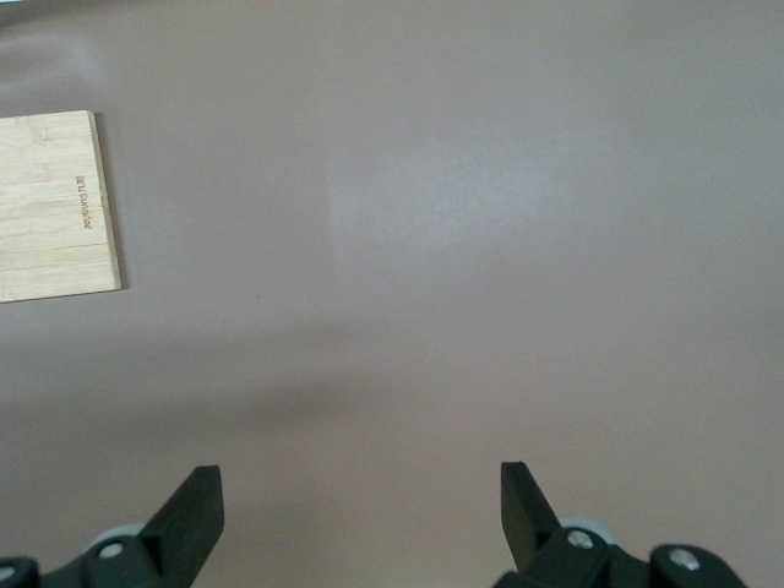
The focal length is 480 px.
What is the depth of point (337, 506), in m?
0.686
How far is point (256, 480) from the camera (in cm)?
68.1
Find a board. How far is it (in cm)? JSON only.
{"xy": [58, 251], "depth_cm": 62.8}
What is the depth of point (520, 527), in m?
0.129
